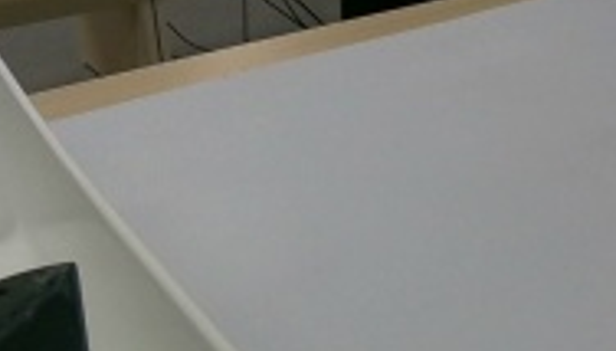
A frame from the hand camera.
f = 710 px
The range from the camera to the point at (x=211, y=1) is 192.0cm.
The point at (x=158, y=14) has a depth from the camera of 180.1cm.
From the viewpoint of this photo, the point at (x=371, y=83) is 47.8cm away.
